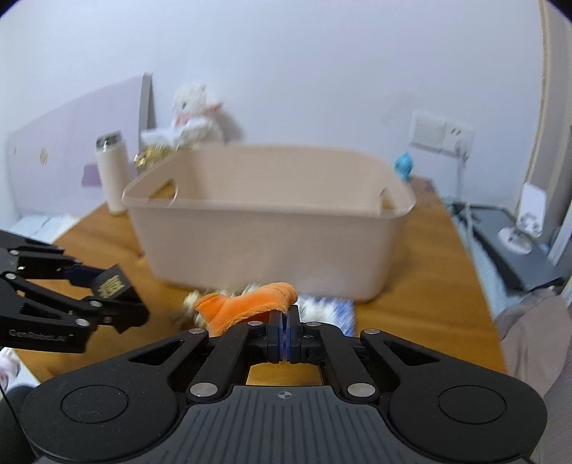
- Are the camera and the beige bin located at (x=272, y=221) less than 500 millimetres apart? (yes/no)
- yes
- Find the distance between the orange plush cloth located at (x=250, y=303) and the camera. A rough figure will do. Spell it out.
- one hundred thirty-four millimetres
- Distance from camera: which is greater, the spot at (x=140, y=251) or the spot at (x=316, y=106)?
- the spot at (x=316, y=106)
